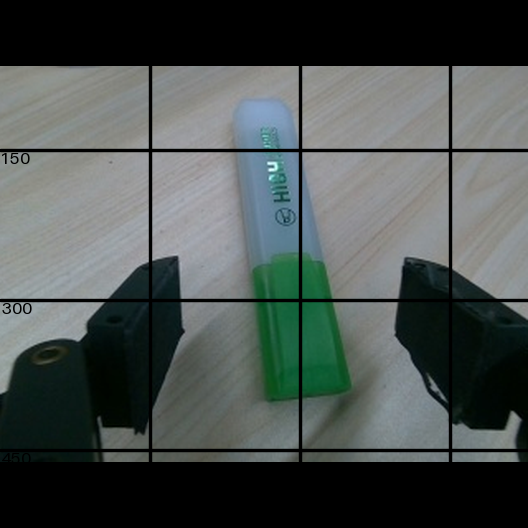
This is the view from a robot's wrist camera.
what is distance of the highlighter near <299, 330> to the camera 0.106 m from the camera.
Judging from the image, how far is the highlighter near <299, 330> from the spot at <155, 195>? ~0.078 m
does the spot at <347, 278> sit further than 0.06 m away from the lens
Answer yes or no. Yes.
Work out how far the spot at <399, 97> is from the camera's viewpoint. Estimated at 0.185 m.
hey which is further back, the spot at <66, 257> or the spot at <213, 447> That's the spot at <66, 257>.
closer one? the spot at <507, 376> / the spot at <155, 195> Pretty sure it's the spot at <507, 376>.
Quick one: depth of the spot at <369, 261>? That's 0.134 m.
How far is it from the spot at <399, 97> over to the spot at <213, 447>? They're about 0.182 m apart.
